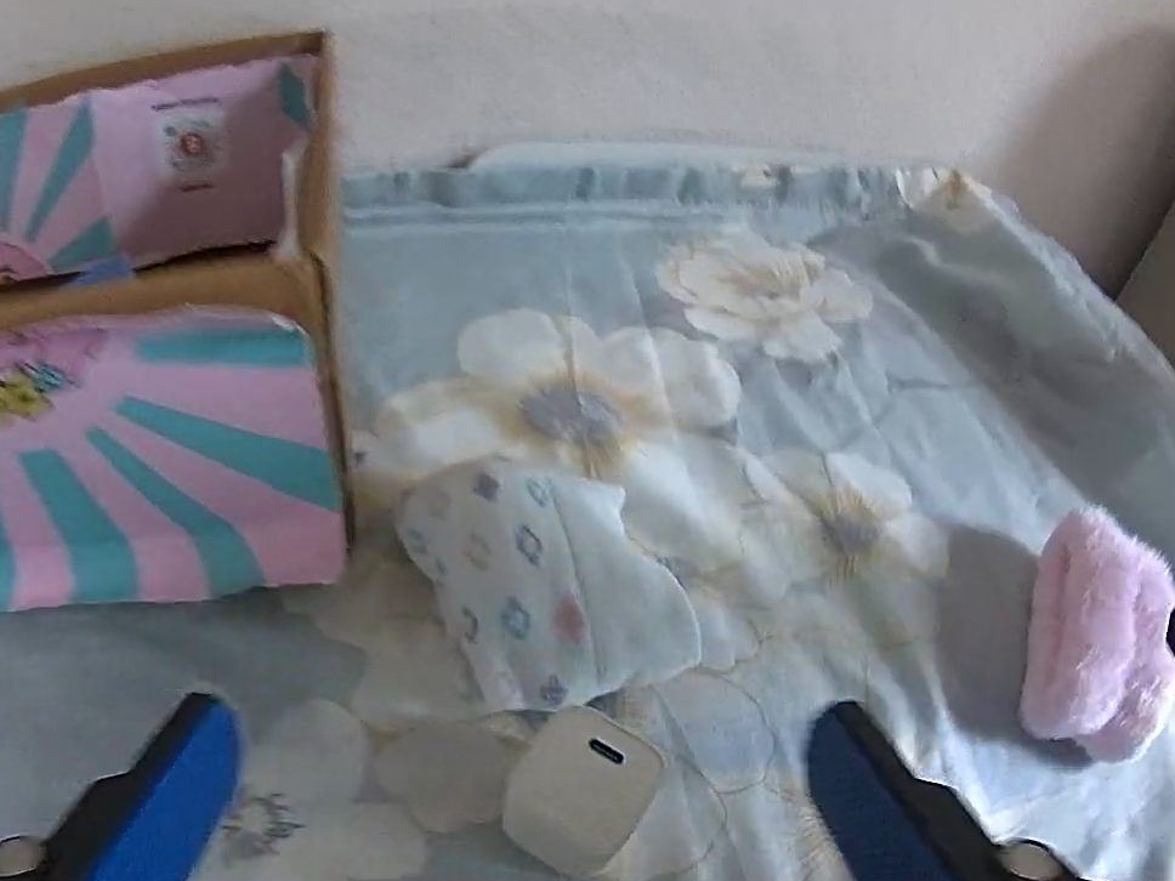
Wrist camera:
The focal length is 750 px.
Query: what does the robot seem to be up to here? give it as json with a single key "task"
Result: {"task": "possibly picking up small items from the bed or table cover, maybe to put them in the open box"}
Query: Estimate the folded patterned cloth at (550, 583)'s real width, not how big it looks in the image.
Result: 5.3 centimeters
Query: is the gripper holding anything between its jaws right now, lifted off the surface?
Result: no, nothing looks lifted between the jaws.
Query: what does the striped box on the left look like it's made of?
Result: cardboard
